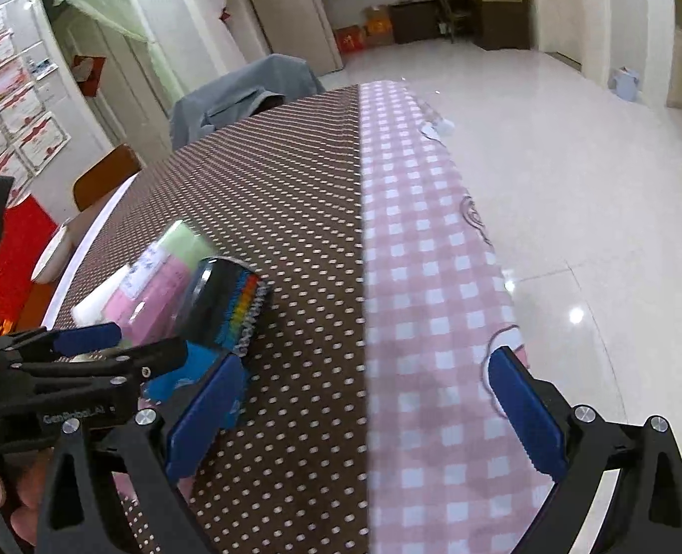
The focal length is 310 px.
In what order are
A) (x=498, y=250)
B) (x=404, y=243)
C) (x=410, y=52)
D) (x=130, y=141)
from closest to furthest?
(x=404, y=243) < (x=498, y=250) < (x=130, y=141) < (x=410, y=52)

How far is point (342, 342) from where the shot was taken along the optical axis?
8.08 inches

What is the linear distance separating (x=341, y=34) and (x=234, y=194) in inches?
174.28

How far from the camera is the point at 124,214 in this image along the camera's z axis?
512 millimetres

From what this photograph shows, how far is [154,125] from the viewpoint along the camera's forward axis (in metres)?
1.871

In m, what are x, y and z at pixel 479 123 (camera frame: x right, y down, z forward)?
(0.851, -0.957, 1.605)

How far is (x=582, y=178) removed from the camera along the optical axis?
3.679 ft

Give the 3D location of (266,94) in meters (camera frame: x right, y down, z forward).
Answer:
(-0.212, -0.489, 0.712)

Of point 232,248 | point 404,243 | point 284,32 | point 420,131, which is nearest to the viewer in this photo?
point 404,243

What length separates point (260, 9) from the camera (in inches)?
94.53

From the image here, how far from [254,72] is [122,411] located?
897 mm

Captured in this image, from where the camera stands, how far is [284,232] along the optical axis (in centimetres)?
29.7

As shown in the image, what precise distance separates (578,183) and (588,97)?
1.295 meters

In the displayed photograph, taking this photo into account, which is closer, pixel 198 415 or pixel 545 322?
pixel 198 415

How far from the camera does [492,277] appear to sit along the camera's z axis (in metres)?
0.199

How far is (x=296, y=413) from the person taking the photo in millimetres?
186

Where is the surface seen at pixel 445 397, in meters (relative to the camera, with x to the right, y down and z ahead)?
(0.060, 0.072, 0.165)

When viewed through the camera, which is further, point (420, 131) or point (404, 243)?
point (420, 131)

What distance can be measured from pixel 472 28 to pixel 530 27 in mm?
736

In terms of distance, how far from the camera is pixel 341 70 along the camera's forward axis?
3.054m

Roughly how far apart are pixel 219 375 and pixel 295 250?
7.44 inches

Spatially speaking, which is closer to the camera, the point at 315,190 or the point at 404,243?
the point at 404,243

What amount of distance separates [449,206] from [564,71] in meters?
3.197
